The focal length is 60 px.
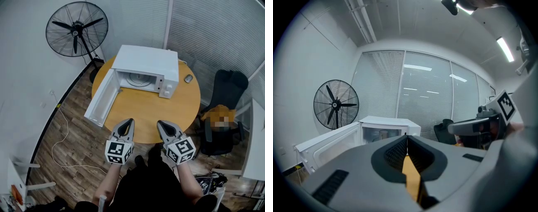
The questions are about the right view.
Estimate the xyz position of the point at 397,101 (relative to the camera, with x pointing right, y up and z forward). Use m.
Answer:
(-0.148, 0.071, 1.088)

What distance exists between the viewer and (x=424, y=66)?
1139mm

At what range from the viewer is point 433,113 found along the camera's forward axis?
1.105 m

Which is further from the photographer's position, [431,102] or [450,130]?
[431,102]

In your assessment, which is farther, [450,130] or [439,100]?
[439,100]

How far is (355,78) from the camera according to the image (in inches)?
42.69

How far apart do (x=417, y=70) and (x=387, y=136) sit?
3.984ft

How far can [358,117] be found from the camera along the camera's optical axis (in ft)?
3.467

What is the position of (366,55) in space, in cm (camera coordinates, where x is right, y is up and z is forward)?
(-95.3, 122.0, 111.3)

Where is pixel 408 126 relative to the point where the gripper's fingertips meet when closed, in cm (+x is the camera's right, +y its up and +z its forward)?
(0.9, -10.0, 32.7)

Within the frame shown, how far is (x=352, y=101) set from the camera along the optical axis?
86.4 centimetres

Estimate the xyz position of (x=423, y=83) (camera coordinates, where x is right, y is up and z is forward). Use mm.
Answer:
(317, 422, 1122)

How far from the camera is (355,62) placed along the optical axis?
1.066 meters

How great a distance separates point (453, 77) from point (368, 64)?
1960 mm

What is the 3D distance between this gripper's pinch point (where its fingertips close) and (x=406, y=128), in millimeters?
358

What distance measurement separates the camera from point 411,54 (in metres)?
1.144

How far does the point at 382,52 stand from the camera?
1128mm

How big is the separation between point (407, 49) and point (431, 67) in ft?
2.220

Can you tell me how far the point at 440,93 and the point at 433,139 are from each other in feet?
3.007

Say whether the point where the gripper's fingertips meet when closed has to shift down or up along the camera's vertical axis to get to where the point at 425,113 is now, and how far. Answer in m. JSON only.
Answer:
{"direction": "down", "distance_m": 0.084}

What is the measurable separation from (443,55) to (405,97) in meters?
1.472

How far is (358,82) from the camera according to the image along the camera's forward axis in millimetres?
1083

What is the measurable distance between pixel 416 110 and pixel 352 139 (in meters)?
0.975

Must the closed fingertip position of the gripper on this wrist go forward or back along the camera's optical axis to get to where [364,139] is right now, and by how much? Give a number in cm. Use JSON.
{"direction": "forward", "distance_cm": 34.4}
